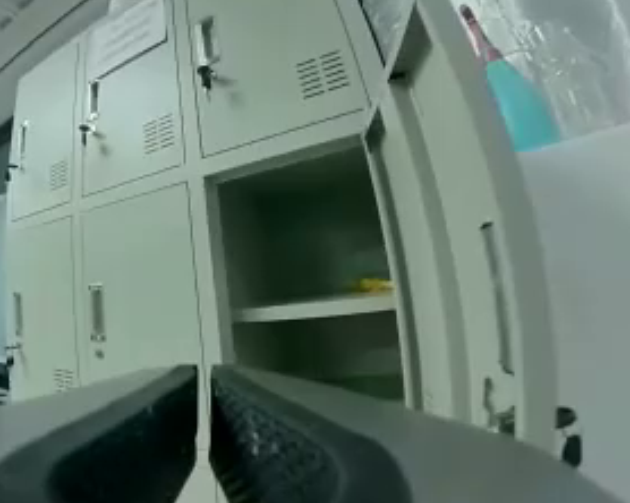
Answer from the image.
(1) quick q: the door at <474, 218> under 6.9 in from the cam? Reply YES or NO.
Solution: NO
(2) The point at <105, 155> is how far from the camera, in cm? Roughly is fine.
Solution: Close to 55 cm.
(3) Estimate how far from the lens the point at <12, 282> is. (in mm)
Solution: Roughly 615 mm.
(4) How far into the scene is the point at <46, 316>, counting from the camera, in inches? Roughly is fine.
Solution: Roughly 23 in.
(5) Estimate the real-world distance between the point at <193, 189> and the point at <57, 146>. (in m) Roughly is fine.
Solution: Close to 0.41 m.
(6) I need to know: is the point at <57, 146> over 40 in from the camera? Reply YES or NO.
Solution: NO
